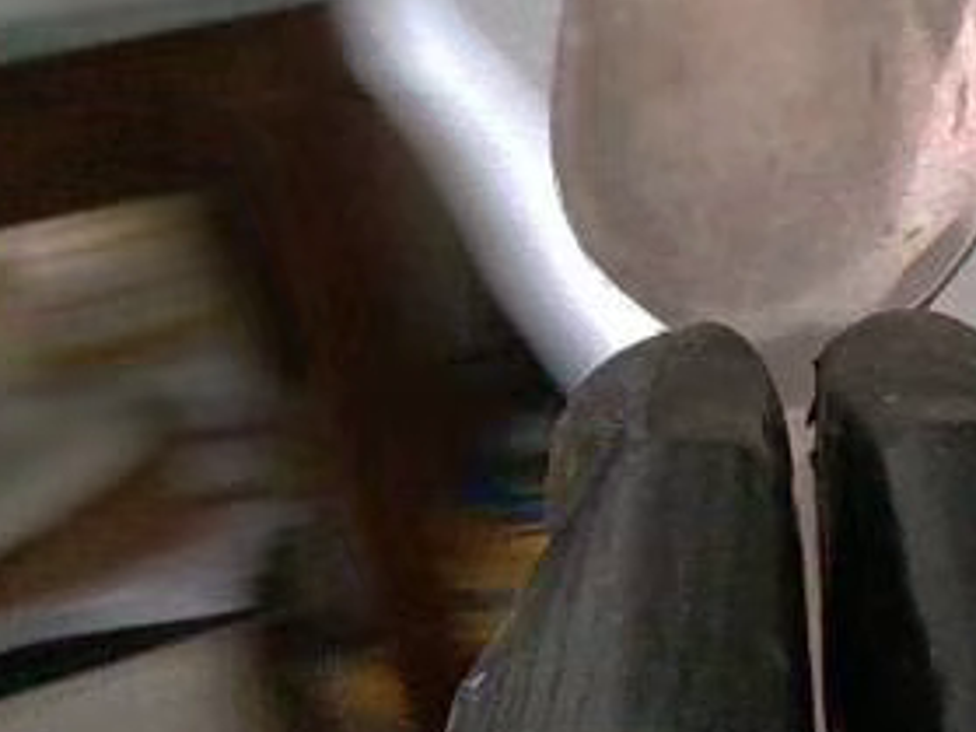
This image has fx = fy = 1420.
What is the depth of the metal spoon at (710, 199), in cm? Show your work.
Physical size ≈ 3.9 cm
Opposite edges: (555, 149), (948, 276)
Size in pixels = √((948 − 555)² + (276 − 149)²) = 413 px
Depth = focal length × physical size / size in pixels = 1420 × 3.9 / 413 = 13.4 cm
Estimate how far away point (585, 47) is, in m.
0.135
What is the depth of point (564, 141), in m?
0.137
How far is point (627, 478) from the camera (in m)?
0.074
